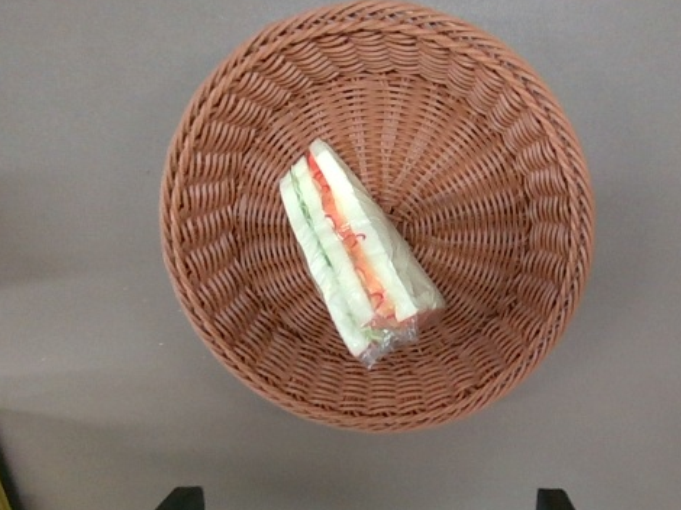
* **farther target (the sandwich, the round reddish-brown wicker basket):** the round reddish-brown wicker basket
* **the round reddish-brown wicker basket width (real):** 290 mm
